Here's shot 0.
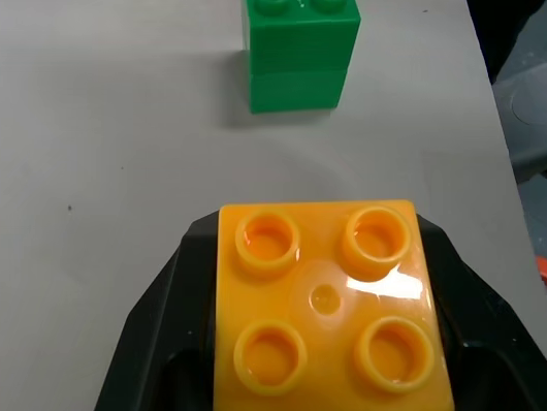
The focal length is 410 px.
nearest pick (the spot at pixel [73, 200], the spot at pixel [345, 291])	The spot at pixel [345, 291]
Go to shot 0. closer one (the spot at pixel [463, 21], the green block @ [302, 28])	The green block @ [302, 28]
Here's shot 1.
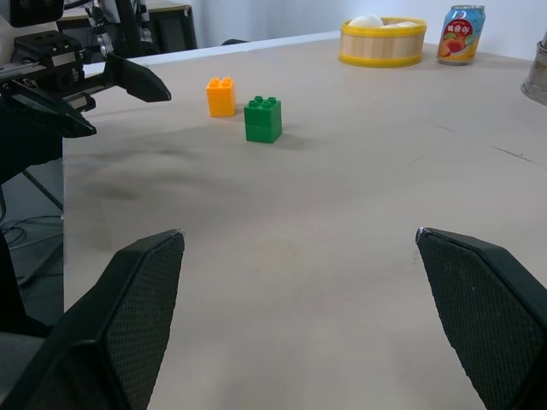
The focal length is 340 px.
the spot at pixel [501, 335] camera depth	0.066 m
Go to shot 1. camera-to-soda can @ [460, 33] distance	0.572 m
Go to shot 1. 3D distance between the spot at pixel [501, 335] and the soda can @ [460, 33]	0.663 m
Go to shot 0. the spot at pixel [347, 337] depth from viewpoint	0.061 m
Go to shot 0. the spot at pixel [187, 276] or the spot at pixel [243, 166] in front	The spot at pixel [187, 276]
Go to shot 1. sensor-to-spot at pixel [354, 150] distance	0.329 m
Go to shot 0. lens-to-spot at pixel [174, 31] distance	0.156 m
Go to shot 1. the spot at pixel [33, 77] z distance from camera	0.250 m
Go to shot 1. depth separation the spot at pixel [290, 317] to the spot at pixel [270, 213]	0.074 m
